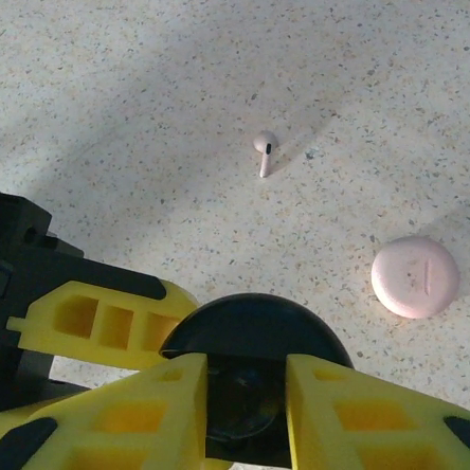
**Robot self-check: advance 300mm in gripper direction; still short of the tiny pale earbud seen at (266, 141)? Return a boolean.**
False

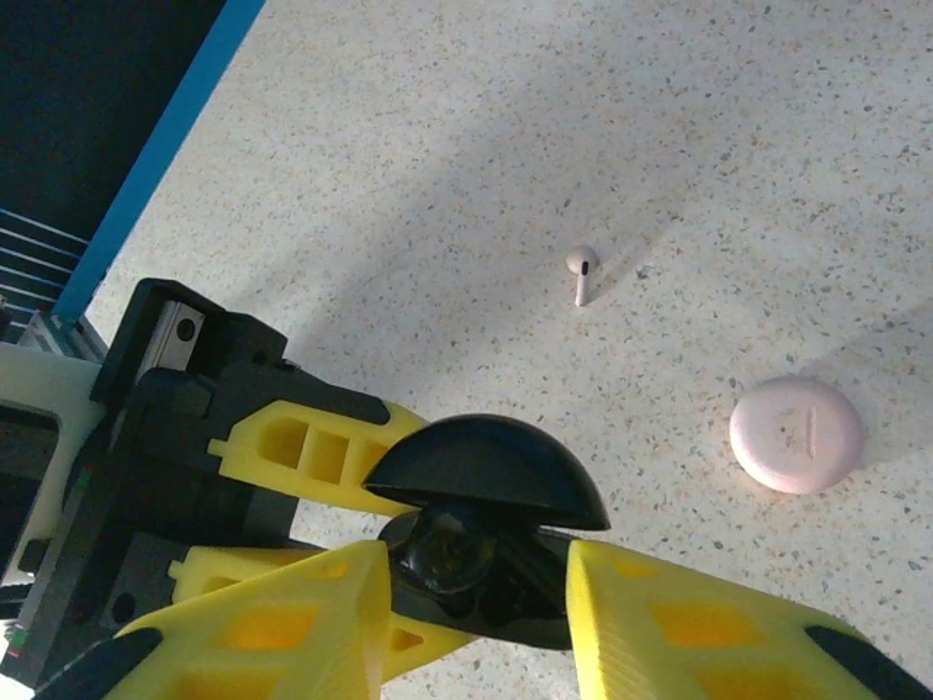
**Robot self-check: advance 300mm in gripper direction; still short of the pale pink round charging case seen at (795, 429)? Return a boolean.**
False

